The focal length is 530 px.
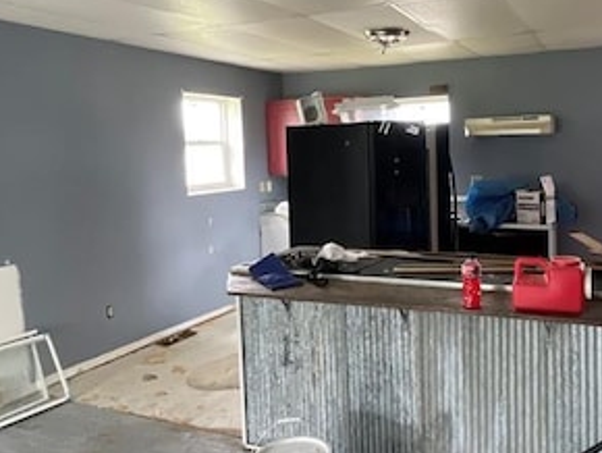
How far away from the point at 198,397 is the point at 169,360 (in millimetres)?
857

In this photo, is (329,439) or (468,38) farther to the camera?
(468,38)

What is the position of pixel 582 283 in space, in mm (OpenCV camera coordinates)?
(1036, 210, 1807)

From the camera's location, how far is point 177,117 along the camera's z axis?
202 inches

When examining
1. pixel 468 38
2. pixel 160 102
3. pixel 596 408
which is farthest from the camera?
pixel 160 102

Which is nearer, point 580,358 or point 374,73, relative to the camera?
point 580,358

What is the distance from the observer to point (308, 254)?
2.86m

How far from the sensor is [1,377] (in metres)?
4.04

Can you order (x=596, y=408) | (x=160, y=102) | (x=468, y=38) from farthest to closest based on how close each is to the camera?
(x=160, y=102)
(x=468, y=38)
(x=596, y=408)

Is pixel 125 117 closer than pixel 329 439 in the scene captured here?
No

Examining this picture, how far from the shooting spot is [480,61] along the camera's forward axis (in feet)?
16.2

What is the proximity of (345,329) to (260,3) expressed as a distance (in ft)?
6.54

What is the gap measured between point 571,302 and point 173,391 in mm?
2902

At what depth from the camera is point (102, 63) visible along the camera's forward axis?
447cm

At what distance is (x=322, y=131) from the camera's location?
298cm

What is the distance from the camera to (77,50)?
14.1 feet

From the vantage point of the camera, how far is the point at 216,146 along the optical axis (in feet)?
19.1

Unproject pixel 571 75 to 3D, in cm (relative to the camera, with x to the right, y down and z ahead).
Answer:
(256, -142, 448)

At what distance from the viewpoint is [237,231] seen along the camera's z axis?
593cm

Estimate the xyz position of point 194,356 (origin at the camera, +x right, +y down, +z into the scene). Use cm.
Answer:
(-77, 99, 463)

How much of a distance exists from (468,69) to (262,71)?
2.35 m

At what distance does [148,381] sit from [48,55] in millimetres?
2415

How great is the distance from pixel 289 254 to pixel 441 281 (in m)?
0.89
